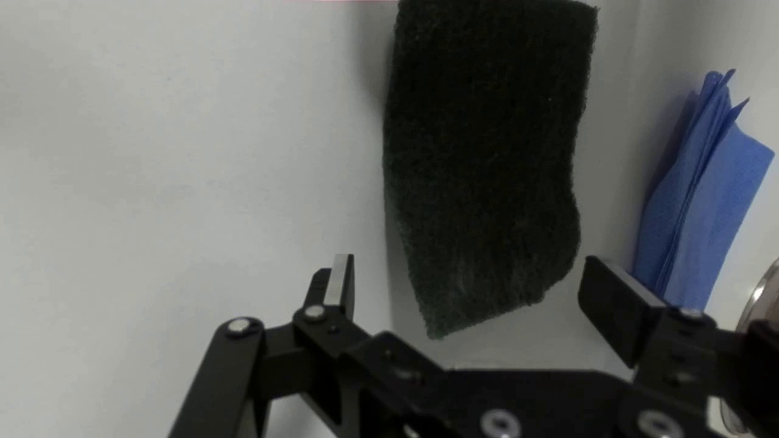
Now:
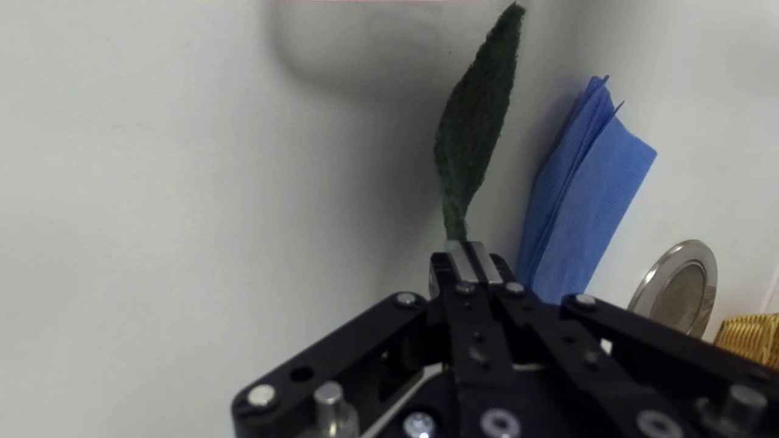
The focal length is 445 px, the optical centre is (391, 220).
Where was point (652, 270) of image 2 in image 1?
[761, 284]
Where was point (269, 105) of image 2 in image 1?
[364, 139]
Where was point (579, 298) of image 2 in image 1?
on the gripper
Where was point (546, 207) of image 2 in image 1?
[665, 228]
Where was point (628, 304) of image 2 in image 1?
[735, 325]
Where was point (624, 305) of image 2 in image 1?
[731, 327]
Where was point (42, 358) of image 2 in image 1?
out of view
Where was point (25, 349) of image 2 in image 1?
out of view
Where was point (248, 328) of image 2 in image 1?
hidden
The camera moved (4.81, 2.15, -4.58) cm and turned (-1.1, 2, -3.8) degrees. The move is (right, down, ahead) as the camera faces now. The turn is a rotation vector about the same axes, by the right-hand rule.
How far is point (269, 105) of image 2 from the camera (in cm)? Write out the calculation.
In image 1: (364, 139)
Lens distortion: small
With the camera's turn undone = (364, 139) rotated by (1.1, -2, 3.8) degrees = (354, 128)
Parallax in x = 354 − 269 = 85 px
Pixels from centre = 354 − 391 = -37 px
Depth = (focal length × move right − pixels from centre × move ahead) ÷ parallax = (445 × 4.81 − (-37) × (-4.58)) ÷ 85 = (2140.45 − 169.46) ÷ 85 = 1970.99 ÷ 85 = 23.2 cm
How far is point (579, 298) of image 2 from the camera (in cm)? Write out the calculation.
In image 1: it moves with the camera, so can't triangulate
Depth by eye ≈ 12.8 cm
